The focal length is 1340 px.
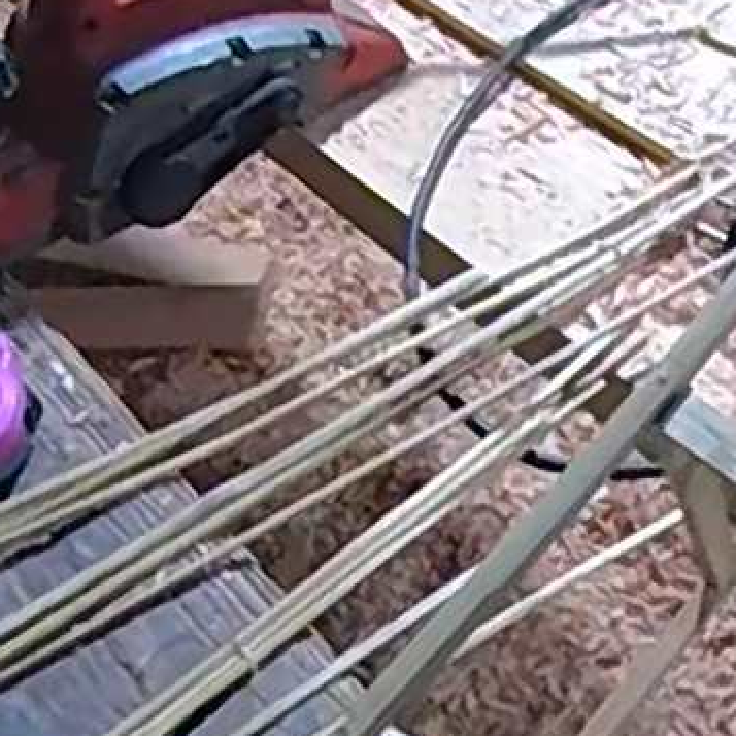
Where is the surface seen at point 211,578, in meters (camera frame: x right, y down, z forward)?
(-0.060, 0.079, 0.521)

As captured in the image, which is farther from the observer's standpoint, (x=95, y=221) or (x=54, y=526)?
(x=95, y=221)

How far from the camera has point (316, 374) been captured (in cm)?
58.3

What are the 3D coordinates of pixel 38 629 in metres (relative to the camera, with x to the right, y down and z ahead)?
(-0.122, 0.096, 0.510)

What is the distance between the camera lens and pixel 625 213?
646 millimetres

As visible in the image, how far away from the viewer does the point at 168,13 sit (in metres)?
0.618

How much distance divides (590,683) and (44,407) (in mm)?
487

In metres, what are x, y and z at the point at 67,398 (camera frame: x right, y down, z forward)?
(-0.129, 0.013, 0.577)

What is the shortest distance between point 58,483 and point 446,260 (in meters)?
0.206

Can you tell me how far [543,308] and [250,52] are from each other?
18.3cm

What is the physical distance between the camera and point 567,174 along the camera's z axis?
674 millimetres

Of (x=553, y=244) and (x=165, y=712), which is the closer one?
(x=165, y=712)

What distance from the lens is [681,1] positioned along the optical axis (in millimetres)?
724

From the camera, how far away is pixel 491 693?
0.906 metres

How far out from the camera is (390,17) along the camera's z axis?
0.760 m

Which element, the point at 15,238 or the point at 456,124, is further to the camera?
the point at 456,124

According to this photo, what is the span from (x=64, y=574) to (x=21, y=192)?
0.180 metres

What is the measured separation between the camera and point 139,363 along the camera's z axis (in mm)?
1084

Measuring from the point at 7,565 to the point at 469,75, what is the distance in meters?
0.363

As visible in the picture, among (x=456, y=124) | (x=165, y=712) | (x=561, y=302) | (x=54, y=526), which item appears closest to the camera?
(x=165, y=712)

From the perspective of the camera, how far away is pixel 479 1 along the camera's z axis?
0.748 metres

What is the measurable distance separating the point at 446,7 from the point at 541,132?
0.378 feet

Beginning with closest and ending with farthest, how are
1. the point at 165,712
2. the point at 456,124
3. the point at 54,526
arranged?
the point at 165,712 < the point at 54,526 < the point at 456,124
